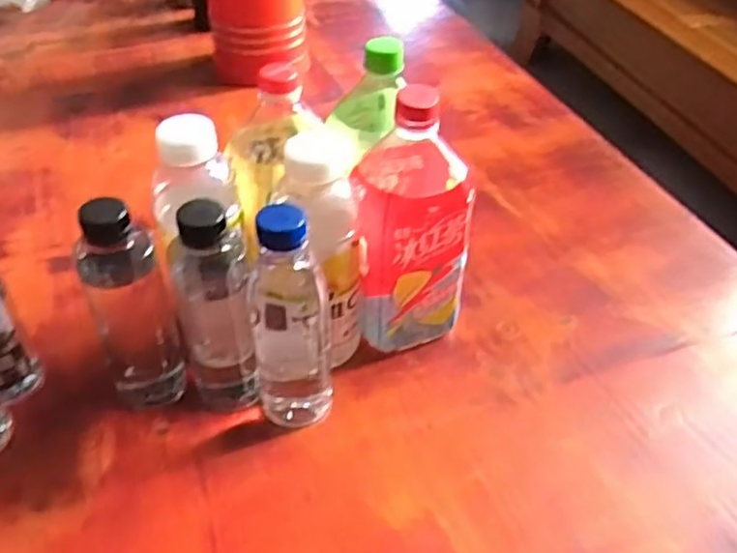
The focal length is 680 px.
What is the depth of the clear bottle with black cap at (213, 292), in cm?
49.5
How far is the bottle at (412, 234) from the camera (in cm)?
54.6
